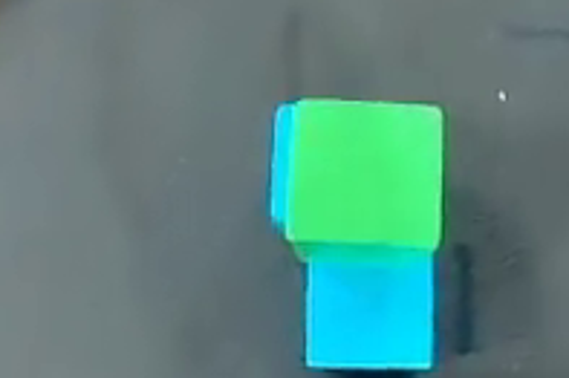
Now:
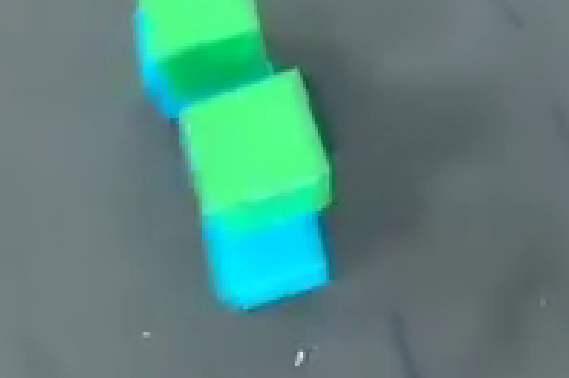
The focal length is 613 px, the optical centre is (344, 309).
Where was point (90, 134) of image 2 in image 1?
[184, 217]
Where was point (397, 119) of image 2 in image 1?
[548, 317]
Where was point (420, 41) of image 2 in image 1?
out of view
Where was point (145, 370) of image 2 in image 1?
out of view
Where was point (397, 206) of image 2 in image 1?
out of view
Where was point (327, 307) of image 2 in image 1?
out of view
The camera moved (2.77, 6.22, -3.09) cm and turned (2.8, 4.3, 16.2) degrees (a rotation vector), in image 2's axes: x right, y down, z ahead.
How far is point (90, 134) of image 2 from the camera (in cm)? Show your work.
In image 1: (184, 217)
Lens distortion: too large to triangulate
Depth by eye ≈ 20.6 cm
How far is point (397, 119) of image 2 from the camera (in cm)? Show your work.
In image 1: (548, 317)
Lens distortion: too large to triangulate
Depth by eye ≈ 20.6 cm
